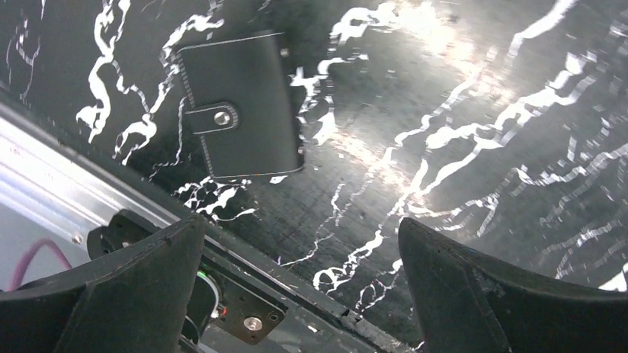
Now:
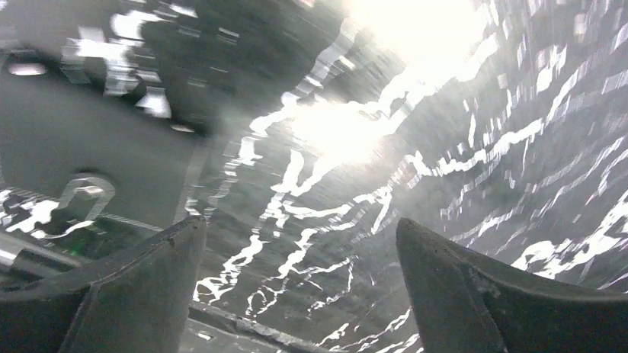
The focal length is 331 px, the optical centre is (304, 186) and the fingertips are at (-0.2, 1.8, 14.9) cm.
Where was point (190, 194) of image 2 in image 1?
[338, 191]
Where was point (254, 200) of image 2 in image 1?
[384, 199]
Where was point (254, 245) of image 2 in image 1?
[376, 239]
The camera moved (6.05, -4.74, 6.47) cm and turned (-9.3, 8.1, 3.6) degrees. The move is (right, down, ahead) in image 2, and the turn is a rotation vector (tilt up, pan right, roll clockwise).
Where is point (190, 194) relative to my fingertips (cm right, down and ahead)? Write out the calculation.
Same point in image 1: (338, 191)
Lens distortion: small
Without the rotation = (338, 191) rotated by (9.3, -8.1, -3.6) degrees = (290, 136)
Parallax in x = 290 - 190 = 100 px
Pixels from centre = 290 - 304 = -14 px
Depth = (focal length × move right - pixels from centre × move ahead) / parallax = (331 × 6.05 - (-14) × 6.47) / 100 = (2002.55 - (-90.58)) / 100 = 2093.13 / 100 = 20.9 cm
Right of the camera = (x - centre x) × depth / focal length = (190 - 304) × 20.9 / 331 = -7.2 cm
Down from the camera = (y - centre y) × depth / focal length = (194 - 186) × 20.9 / 331 = 0.5 cm
Offset = (right, down, depth) - fingertips = (-7.2, 0.5, 20.9) - (-0.2, 1.8, 14.9) = (-7.0, -1.3, 6.0) cm
Is that point where the fingertips would close? no
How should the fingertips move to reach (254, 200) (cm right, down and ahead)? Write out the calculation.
Same point in image 1: (384, 199)
Lens distortion: small
Without the rotation = (384, 199) rotated by (9.3, -8.1, -3.6) degrees = (335, 142)
Parallax in x = 335 - 254 = 81 px
Pixels from centre = 335 - 304 = 31 px
Depth = (focal length × move right - pixels from centre × move ahead) / parallax = (331 × 6.05 - 31 × 6.47) / 81 = (2002.55 - 200.57) / 81 = 1801.98 / 81 = 22.2 cm
Right of the camera = (x - centre x) × depth / focal length = (254 - 304) × 22.2 / 331 = -3.4 cm
Down from the camera = (y - centre y) × depth / focal length = (200 - 186) × 22.2 / 331 = 0.9 cm
Offset = (right, down, depth) - fingertips = (-3.4, 0.9, 22.2) - (-0.2, 1.8, 14.9) = (-3.2, -0.9, 7.3) cm
Is that point where the fingertips would close? no
